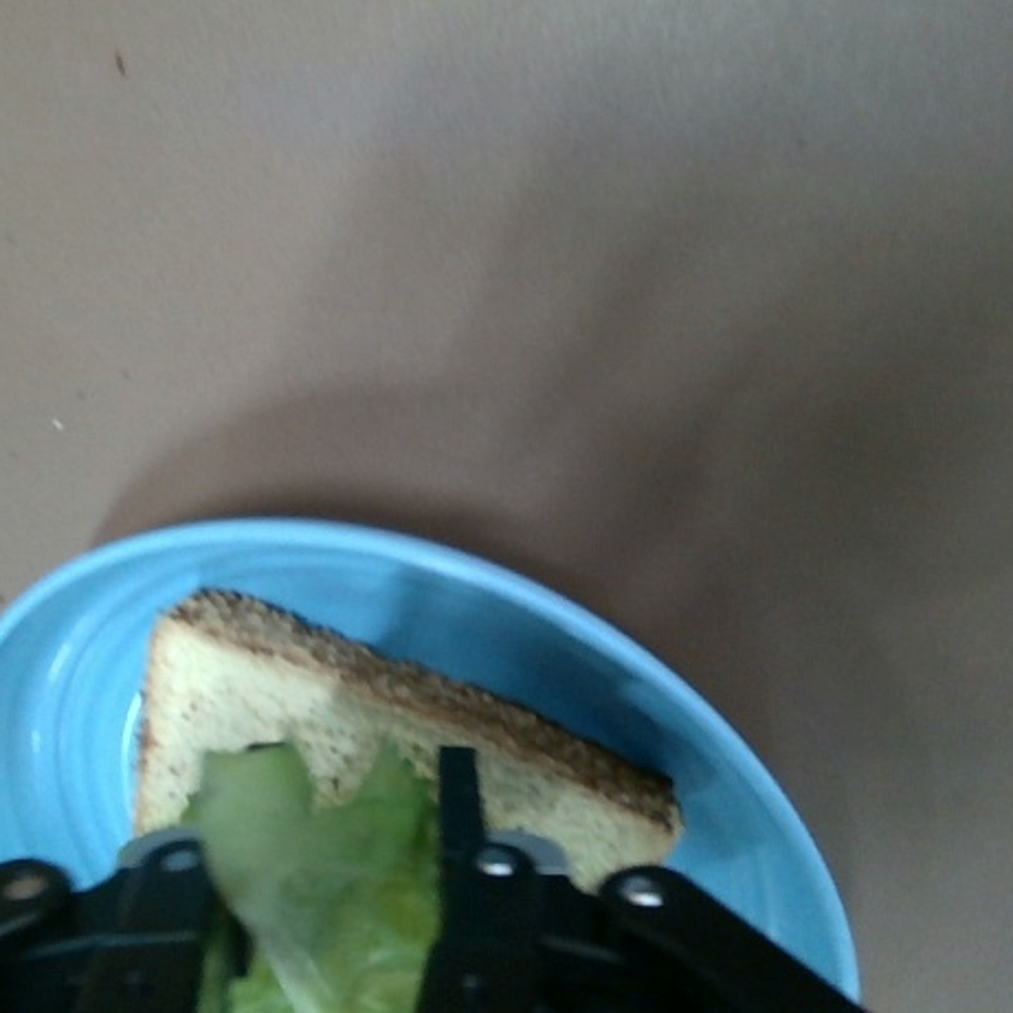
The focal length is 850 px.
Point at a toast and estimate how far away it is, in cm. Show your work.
Position in the image: (372, 693)
Edges: (142, 707), (631, 762)
Apparent size = √((631 − 142)² + (762 − 707)²) = 492 px
Actual size ≈ 10.1 cm
Distance from the camera = focal length × actual size ÷ apparent size = 850 × 10.1 ÷ 492 = 17.4 cm
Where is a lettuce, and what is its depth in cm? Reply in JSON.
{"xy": [326, 860], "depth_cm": 13.8}
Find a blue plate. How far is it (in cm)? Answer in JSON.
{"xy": [42, 708], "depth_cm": 20.3}
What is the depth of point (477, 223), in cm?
14.5
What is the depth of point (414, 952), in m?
0.131
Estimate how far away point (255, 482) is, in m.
0.178
